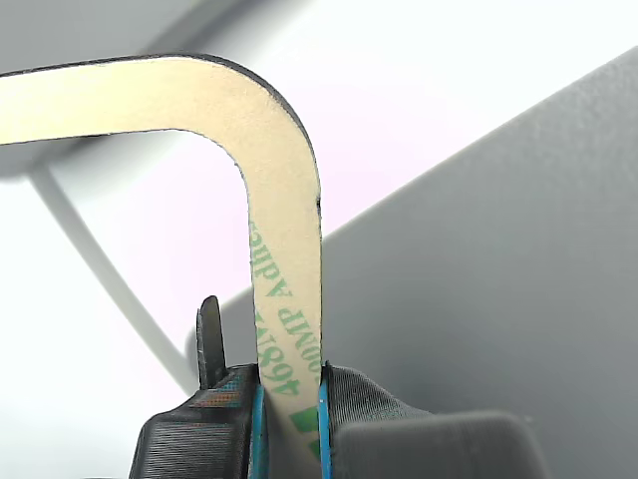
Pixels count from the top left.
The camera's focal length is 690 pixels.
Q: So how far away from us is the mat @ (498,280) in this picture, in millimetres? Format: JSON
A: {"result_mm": 245}
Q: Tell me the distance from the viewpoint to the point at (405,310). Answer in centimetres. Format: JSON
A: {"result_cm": 25.5}
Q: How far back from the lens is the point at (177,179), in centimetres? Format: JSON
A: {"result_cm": 25.2}
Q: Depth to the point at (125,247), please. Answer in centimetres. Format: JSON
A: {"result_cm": 26.5}
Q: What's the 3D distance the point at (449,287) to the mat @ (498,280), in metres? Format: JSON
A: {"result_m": 0.019}
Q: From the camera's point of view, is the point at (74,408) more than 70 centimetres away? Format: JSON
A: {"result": false}
